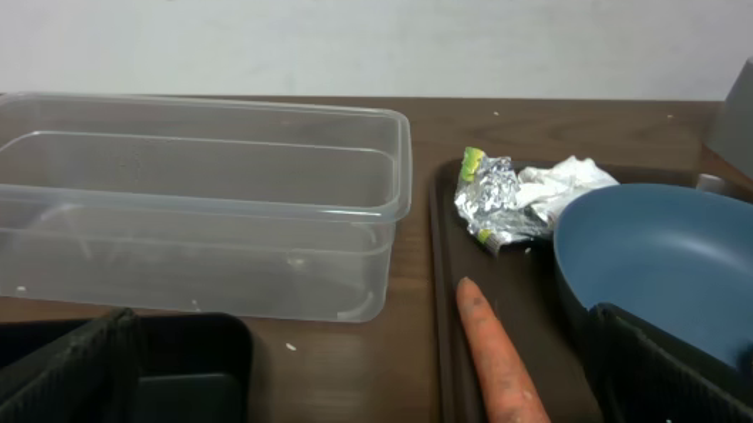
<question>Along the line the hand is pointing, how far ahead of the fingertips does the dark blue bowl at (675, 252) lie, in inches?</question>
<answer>Roughly 8.5 in</answer>
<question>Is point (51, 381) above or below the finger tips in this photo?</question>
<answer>Below</answer>
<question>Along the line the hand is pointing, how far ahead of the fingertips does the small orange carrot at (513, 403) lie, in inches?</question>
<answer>Roughly 3.3 in</answer>
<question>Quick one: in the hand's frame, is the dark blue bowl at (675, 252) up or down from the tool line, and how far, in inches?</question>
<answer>Down by 5.6 in</answer>
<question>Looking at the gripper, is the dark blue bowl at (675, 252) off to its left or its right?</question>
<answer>Right</answer>
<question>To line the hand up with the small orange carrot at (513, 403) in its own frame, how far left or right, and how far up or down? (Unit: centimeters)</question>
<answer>Right by 7.5 cm; down by 13.5 cm</answer>
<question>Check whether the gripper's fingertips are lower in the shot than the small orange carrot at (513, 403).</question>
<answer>No</answer>
